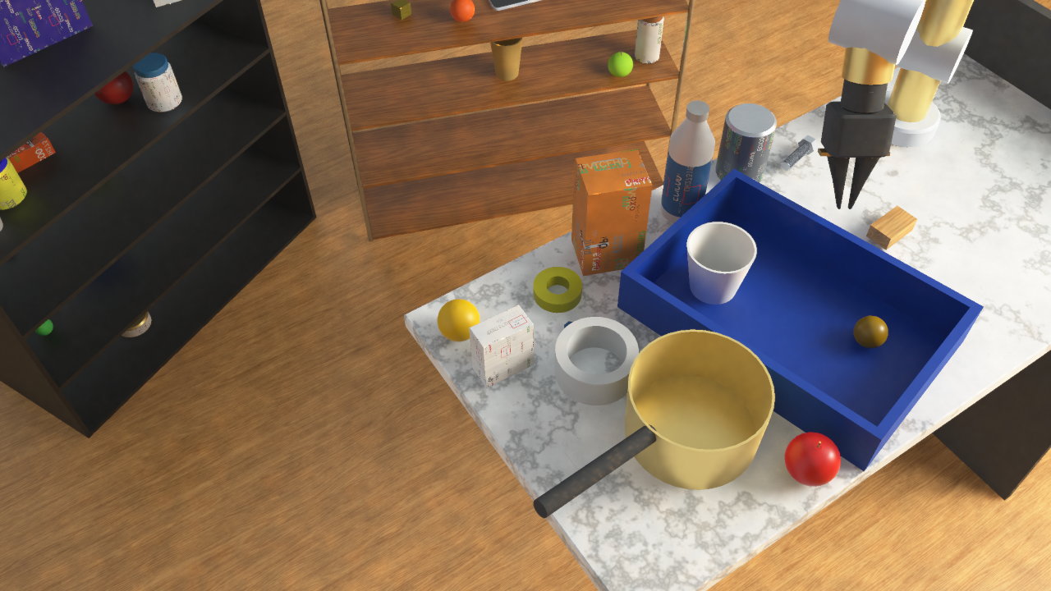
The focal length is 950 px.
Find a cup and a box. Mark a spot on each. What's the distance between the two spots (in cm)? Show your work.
Cup: pixel (720, 256), depth: about 132.8 cm
Box: pixel (609, 210), depth: about 125.2 cm
Gap in the image plane: about 17.1 cm
Depth gap = 132.8 - 125.2 = 7.6 cm
Distance = sqrt(gap in the image plane^2 + depth gap^2) = sqrt(17.1^2 + 7.6^2) = 18.7 cm
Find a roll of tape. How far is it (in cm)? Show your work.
Position in the image: (594, 338)
Opposite edges: (581, 402), (606, 317)
Size in the image = sqrt((606 - 581)^2 + (402 - 317)^2) = 89 px
Actual size: about 11.5 cm
Depth = focal length * actual size / size in the image = 950 * 11.5 / 89 = 122.8 cm
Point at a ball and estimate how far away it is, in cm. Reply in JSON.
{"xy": [870, 332], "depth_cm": 123.1}
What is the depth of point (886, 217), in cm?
137.9
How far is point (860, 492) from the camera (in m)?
2.087
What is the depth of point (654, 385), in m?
1.226
